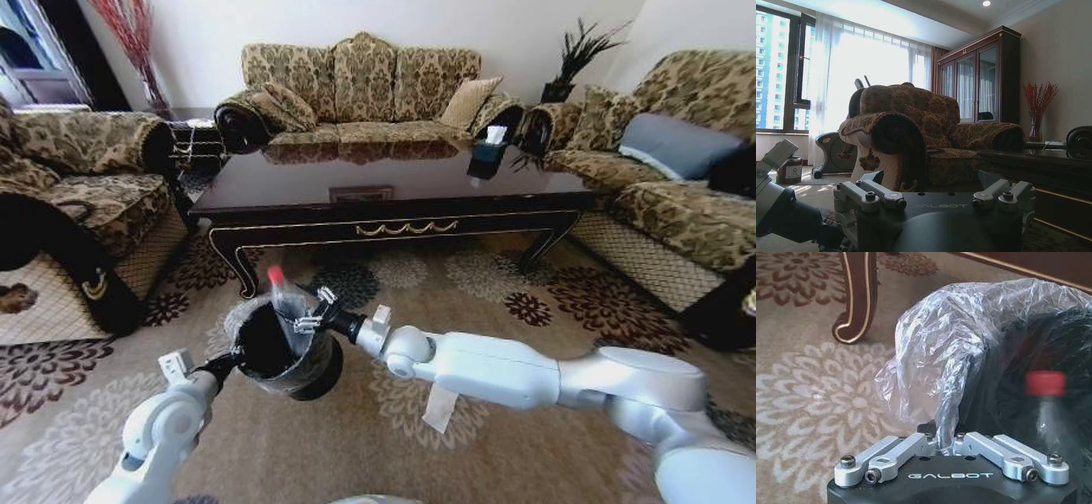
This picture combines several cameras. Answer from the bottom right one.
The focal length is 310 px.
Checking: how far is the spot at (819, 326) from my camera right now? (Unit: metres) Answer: 0.82 metres
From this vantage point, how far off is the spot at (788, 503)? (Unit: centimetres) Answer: 49 centimetres
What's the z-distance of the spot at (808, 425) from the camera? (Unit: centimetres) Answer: 60 centimetres
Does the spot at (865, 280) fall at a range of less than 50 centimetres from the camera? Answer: no
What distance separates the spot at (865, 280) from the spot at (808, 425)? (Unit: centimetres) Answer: 33 centimetres
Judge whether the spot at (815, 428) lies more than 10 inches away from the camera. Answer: yes
